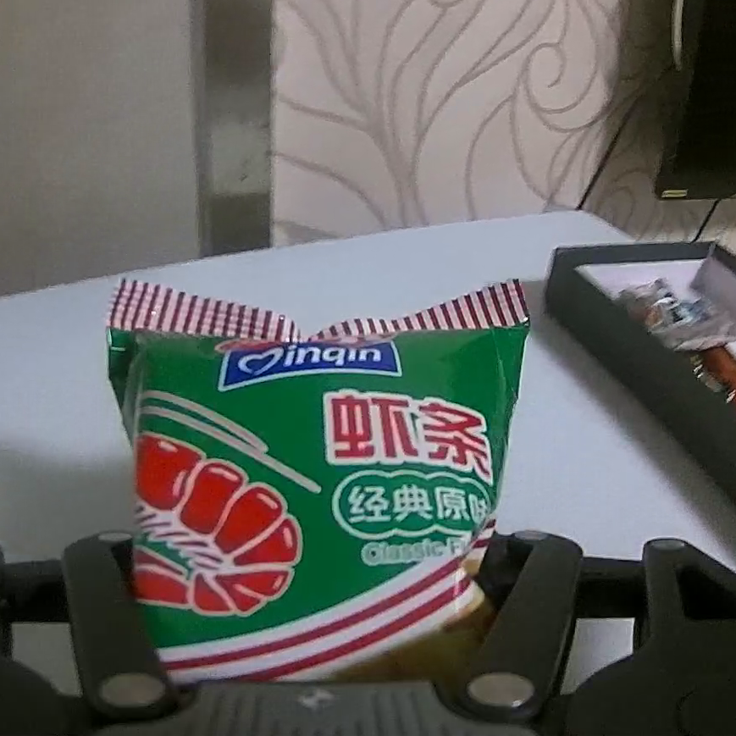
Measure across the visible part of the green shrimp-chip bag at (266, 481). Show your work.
Physical size: about 5.9 cm
Edge pixels: (134, 482), (501, 481)
Apparent size = sqrt((501 - 134)^2 + (482 - 481)^2) = 367 px
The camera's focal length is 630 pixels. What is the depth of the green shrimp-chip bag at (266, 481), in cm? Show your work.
Distance from the camera = focal length * physical size / apparent size = 630 * 5.9 / 367 = 10.1 cm
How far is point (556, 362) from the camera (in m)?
0.351
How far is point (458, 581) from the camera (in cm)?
8.7
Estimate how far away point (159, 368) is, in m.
0.109
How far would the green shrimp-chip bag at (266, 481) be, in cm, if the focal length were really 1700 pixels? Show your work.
Distance from the camera = focal length * physical size / apparent size = 1700 * 5.9 / 367 = 27.3 cm
